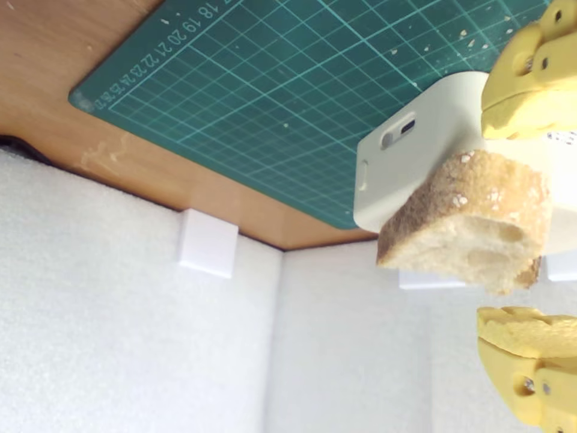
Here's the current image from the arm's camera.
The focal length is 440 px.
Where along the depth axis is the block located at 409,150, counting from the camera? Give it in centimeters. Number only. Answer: 28.0
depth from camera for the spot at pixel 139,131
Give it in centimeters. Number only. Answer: 34.9
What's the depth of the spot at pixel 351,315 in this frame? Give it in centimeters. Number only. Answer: 52.9
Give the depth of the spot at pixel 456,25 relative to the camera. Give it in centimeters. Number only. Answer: 22.7
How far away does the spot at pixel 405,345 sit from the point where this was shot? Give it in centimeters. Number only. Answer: 47.8
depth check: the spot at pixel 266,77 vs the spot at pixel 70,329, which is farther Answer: spot at pixel 70,329
